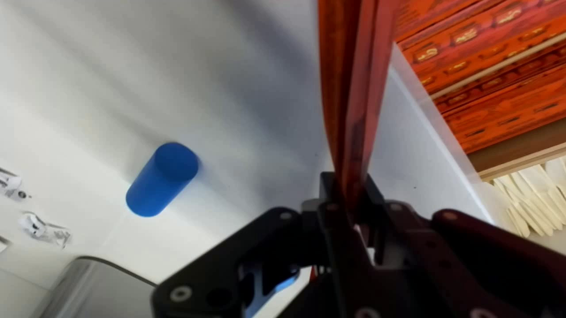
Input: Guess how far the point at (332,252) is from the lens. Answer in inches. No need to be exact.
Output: About 4in.
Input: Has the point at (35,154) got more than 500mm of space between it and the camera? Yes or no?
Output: No.
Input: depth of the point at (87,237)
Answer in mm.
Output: 345mm or so.
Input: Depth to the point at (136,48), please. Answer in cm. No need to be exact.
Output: Estimated at 17cm.
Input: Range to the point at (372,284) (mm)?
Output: I'd say 78mm.
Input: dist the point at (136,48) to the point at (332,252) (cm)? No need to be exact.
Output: approx 15cm
